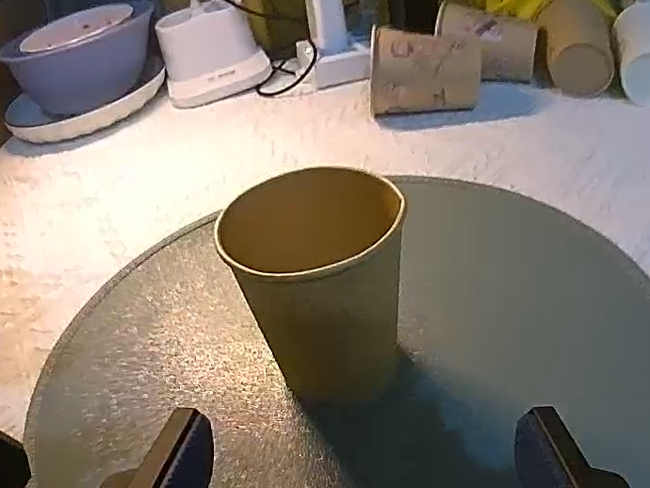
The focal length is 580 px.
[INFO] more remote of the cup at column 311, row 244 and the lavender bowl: The lavender bowl.
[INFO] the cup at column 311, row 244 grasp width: 0.058 m.
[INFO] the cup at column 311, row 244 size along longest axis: 0.095 m.
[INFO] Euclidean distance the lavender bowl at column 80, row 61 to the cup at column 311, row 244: 0.357 m.
